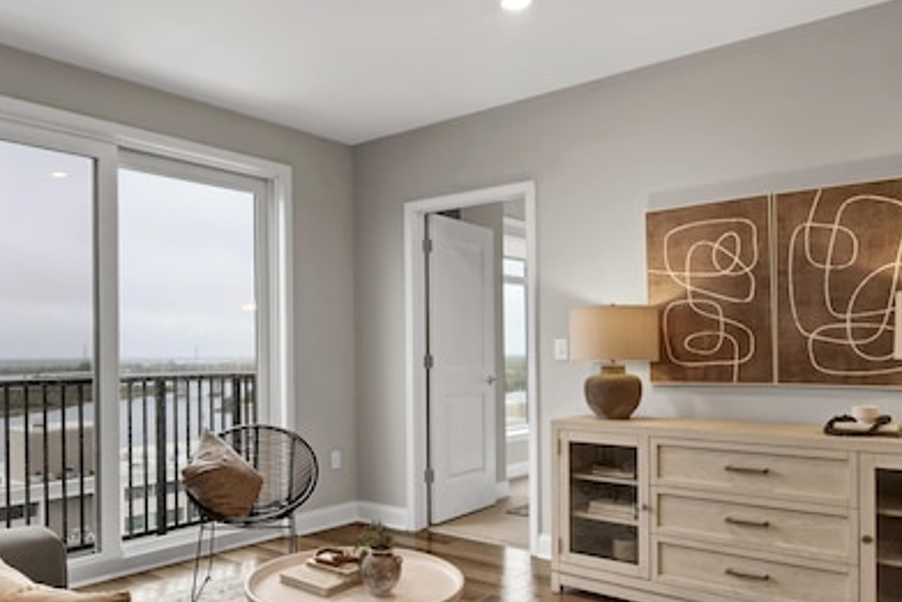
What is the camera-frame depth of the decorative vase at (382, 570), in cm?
221.1
